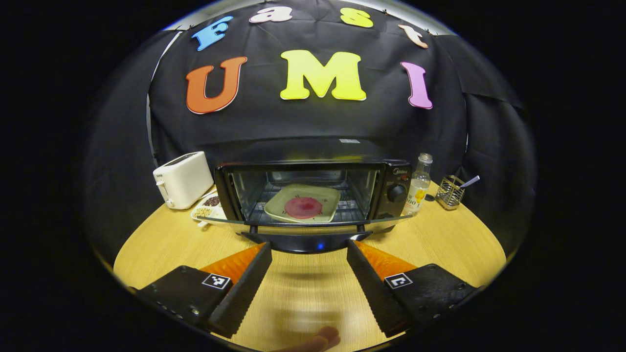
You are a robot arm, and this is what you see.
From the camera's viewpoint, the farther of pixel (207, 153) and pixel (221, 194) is pixel (207, 153).
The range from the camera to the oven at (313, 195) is 36 centimetres.
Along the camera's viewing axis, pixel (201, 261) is 22 centimetres out.
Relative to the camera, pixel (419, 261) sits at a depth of 21 centimetres.
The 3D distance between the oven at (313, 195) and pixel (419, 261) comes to 30 centimetres.
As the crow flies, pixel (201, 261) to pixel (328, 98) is 67 centimetres.
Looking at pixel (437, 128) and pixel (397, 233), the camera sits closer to pixel (397, 233).
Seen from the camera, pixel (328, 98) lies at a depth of 50 centimetres.
